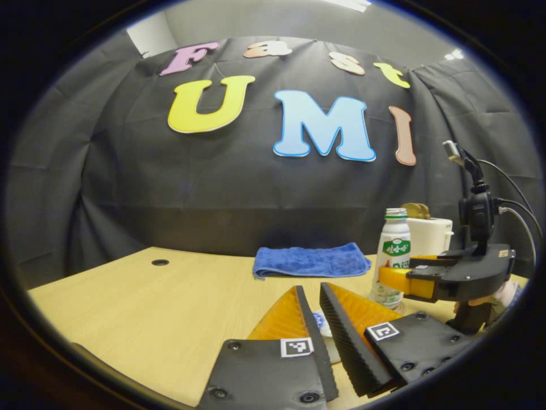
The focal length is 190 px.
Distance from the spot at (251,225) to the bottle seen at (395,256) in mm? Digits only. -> 478
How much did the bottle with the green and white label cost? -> I can't tell from the photo.
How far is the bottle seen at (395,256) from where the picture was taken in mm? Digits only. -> 223
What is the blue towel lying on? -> The wooden table.
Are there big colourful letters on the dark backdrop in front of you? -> Yes, there are.
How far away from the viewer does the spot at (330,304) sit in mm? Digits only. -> 98
